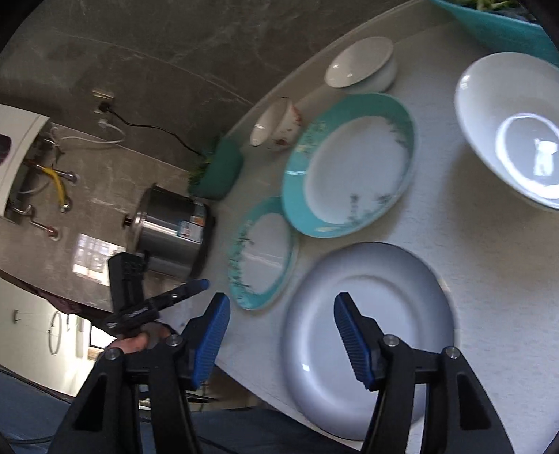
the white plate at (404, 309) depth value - 0.180 m
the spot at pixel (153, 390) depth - 0.048 m
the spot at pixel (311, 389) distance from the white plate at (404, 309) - 0.147 m
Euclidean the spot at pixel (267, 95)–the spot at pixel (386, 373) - 0.564 m
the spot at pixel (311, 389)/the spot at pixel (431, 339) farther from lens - the spot at pixel (311, 389)
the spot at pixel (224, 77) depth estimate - 0.435 m
